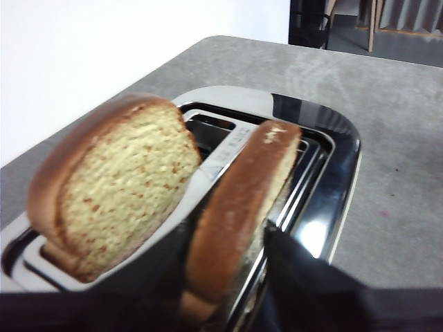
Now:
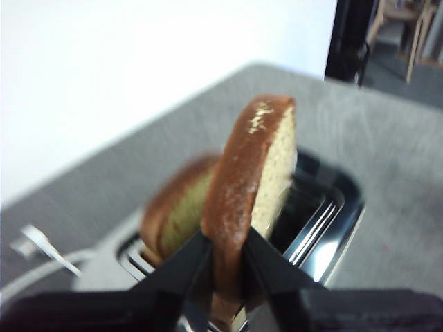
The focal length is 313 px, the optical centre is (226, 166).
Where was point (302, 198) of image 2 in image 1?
hidden
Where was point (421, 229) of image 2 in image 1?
[421, 189]
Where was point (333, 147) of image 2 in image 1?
hidden
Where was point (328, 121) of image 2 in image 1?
[299, 87]
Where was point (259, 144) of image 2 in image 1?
moved
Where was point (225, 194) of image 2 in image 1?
moved
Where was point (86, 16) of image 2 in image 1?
out of view
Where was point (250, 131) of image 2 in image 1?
moved
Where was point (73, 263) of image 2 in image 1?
out of view
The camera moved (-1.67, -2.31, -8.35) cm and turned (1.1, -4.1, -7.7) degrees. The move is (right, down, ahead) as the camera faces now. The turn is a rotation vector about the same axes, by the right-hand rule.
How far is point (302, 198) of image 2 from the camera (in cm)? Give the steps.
Same point in image 1: hidden, so can't triangulate
Depth by eye ≈ 29.6 cm
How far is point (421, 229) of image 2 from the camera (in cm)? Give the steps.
Same point in image 1: (421, 189)
Lens distortion: small
With the camera's turn undone = (421, 189) rotated by (-1.1, 4.1, 7.7) degrees = (448, 225)
Parallax in x = 448 − 421 = 27 px
Pixels from centre = 448 − 226 = 222 px
Depth = (focal length × move right − pixels from centre × move ahead) / parallax = (313 × (-1.67) − 222 × (-8.35)) / 27 = (-522.71 − (-1853.7)) / 27 = 1330.99 / 27 = 49.3 cm
